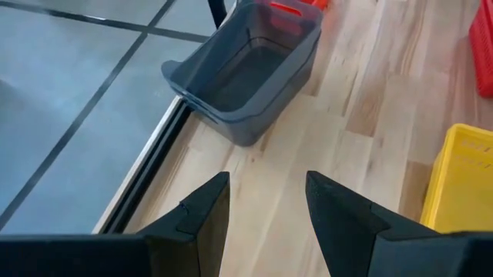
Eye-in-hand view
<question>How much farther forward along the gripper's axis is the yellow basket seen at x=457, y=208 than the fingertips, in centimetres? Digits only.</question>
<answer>13.8</answer>
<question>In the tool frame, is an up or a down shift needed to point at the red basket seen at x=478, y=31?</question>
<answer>up</answer>
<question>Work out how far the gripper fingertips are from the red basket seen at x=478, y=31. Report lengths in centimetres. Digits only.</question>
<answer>43.1</answer>
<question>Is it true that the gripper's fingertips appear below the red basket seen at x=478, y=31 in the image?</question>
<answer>yes</answer>
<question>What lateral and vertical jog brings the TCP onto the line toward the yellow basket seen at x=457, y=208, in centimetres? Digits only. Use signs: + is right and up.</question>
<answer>22.5, -11.1</answer>
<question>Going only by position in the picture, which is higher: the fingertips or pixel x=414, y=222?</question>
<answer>the fingertips</answer>
